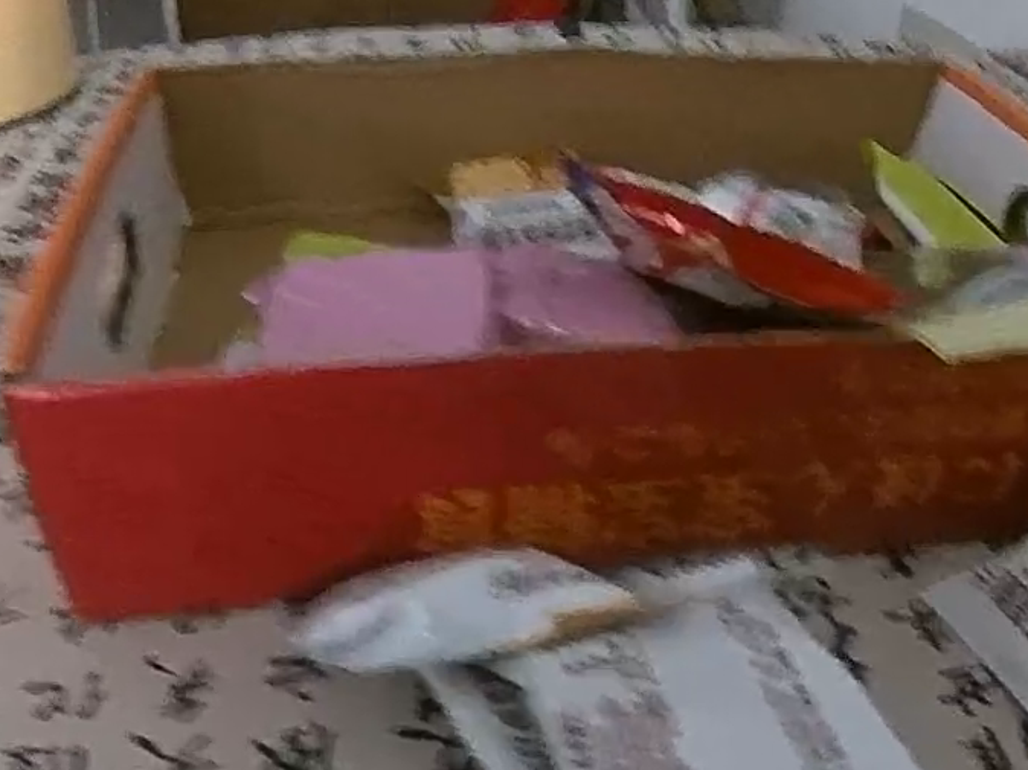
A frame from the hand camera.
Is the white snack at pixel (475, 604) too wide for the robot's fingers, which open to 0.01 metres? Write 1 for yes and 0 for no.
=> 1
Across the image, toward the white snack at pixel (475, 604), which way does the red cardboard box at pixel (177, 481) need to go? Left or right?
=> Right.
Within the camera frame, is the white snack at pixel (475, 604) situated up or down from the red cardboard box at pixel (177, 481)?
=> Down.
